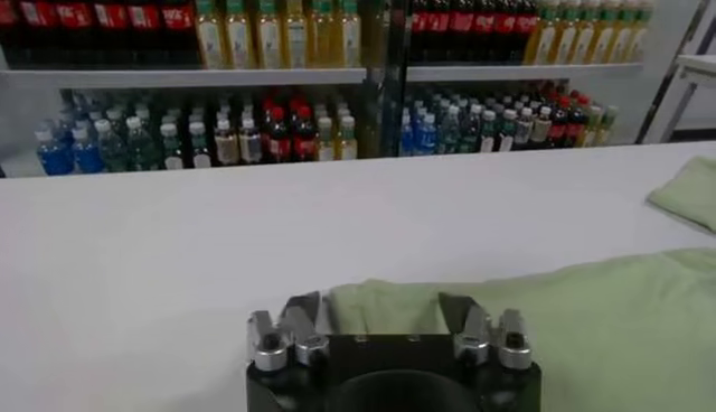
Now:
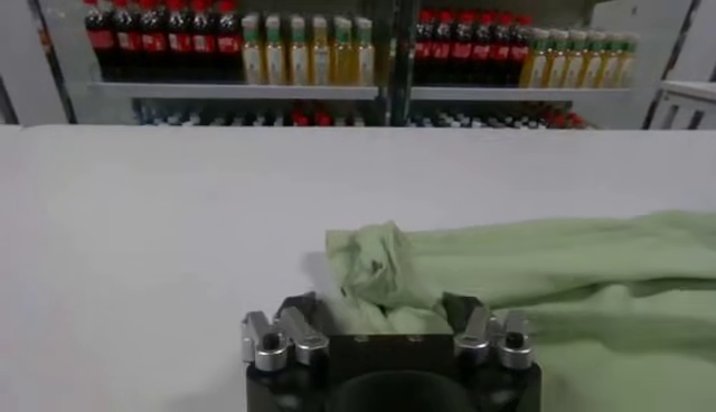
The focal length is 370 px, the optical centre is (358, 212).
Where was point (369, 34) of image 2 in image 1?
[354, 2]
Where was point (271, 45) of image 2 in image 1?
[232, 18]
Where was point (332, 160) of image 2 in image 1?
[364, 242]
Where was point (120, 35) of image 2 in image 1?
[24, 6]
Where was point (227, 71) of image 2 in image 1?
[179, 51]
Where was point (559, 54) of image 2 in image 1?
[570, 24]
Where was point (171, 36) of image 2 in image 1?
[98, 7]
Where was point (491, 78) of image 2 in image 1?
[494, 55]
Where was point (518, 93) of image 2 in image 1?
[522, 71]
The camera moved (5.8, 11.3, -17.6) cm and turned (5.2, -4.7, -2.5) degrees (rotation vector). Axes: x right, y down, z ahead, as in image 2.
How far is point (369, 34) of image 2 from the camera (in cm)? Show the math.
In image 1: (354, 2)
Lens distortion: small
Corrected for the turn = (354, 2) rotated by (-5.2, 4.7, 2.5) degrees = (392, 44)
Disparity in x = 392 - 369 = 23 px
Pixels from centre = 392 - 358 = 34 px
Depth = (focal length * move right - pixels from centre * move ahead) / disparity = (370 * 5.8 - 34 * (-17.6)) / 23 = (2146 - (-598.4)) / 23 = 2744.4 / 23 = 119.3 cm
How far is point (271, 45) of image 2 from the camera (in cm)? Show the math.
In image 1: (232, 18)
Lens distortion: small
Corrected for the turn = (232, 18) rotated by (-5.2, 4.7, 2.5) degrees = (277, 58)
Disparity in y = 58 - 45 = 13 px
Pixels from centre = 58 - 212 = -154 px
Depth = (focal length * move down - pixels from centre * move ahead) / disparity = (370 * 11.3 - (-154) * (-17.6)) / 13 = (4181 - 2710.4) / 13 = 1470.6 / 13 = 113.1 cm
